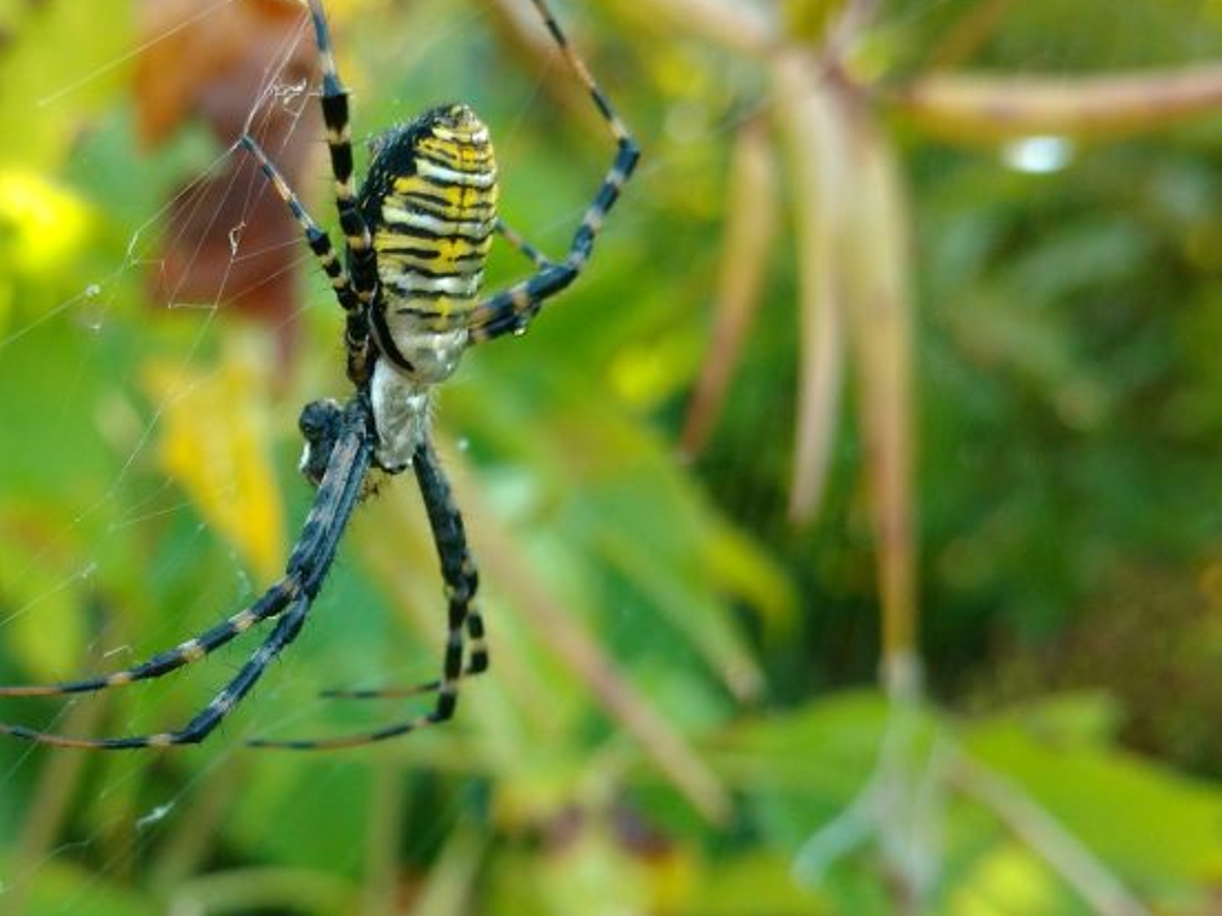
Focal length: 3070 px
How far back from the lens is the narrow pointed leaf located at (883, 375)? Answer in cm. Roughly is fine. I'd say 29 centimetres.
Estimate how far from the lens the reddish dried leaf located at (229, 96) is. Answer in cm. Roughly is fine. The camera is 24 centimetres from the reddish dried leaf located at (229, 96).
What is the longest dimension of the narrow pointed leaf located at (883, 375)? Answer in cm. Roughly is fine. Estimated 5 centimetres.
